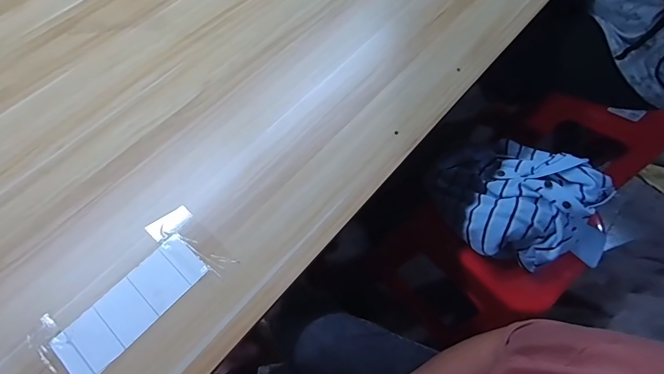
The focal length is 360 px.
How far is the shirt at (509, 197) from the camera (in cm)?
69.8
